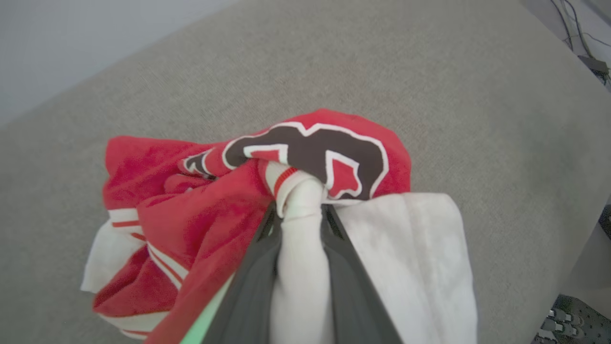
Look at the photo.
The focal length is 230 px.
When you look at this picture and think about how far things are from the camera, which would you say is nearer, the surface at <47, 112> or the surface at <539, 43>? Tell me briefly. Looks like the surface at <47, 112>.
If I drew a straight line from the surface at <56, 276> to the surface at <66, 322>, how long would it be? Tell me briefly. Looks like 0.032 meters.
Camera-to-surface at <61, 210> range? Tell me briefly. Estimated at 0.169 meters.
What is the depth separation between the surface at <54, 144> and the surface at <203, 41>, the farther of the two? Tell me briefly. The gap is 0.054 meters.
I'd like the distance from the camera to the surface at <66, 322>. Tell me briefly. I'd estimate 0.145 meters.
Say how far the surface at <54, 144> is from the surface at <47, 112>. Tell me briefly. Approximately 0.041 meters.
